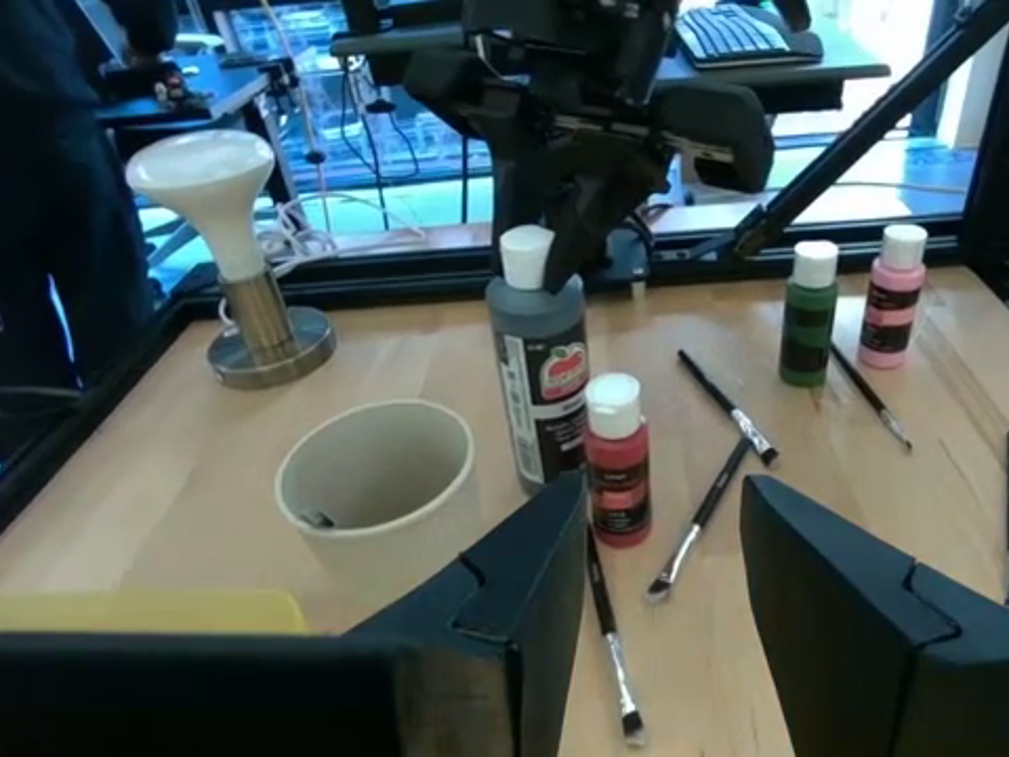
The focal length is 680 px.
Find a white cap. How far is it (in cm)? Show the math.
Position in the image: (614, 402)
Edge pixels: (612, 373), (612, 438)
Apparent size = 438 − 373 = 65 px
Real size ≈ 3.2 cm
Distance = focal length × real size / apparent size = 680 × 3.2 / 65 = 33.5 cm
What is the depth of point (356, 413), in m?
0.316
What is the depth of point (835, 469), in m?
0.416
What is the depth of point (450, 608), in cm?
6.3
